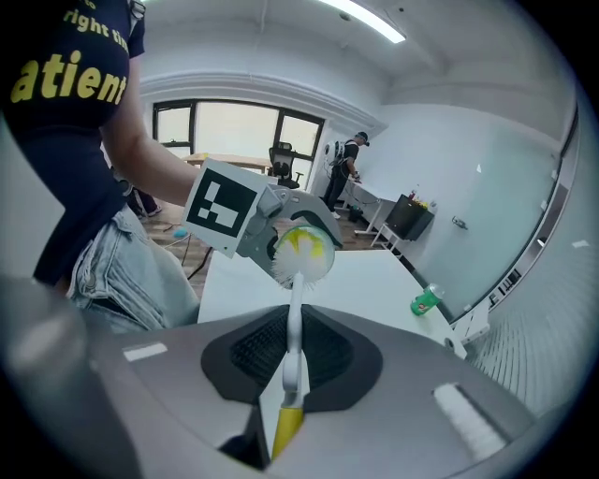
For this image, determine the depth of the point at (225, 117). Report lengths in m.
2.09 m, roughly.
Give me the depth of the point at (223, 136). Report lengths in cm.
Its depth is about 230 cm.
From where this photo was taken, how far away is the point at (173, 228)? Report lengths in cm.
About 151 cm.
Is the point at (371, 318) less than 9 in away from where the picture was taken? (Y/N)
N
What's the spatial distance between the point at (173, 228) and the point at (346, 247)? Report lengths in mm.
About 2455 mm apart.
